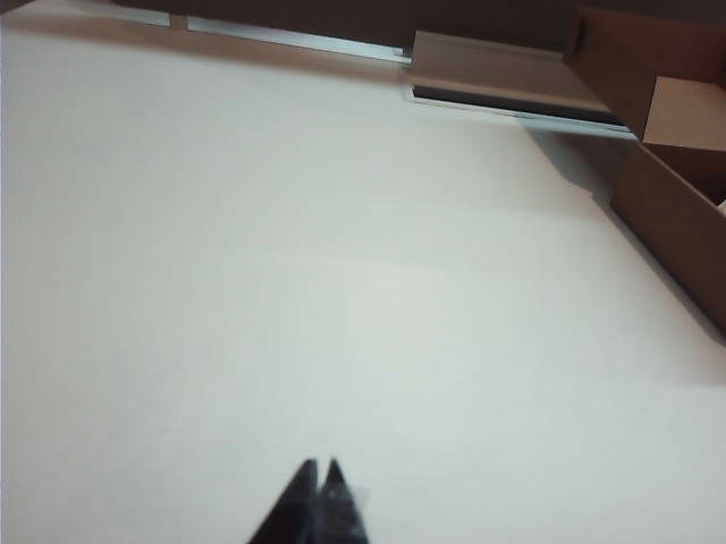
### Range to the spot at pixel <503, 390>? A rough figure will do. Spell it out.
Two hundred eighty-one millimetres

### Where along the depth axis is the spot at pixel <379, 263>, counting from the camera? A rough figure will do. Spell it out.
Three hundred fifty-six millimetres

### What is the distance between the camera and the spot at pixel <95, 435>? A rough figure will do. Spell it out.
Two hundred twenty-seven millimetres

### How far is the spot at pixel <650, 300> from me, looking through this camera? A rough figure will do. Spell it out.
Three hundred sixty-six millimetres

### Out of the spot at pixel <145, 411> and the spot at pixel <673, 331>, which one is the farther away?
The spot at pixel <673, 331>

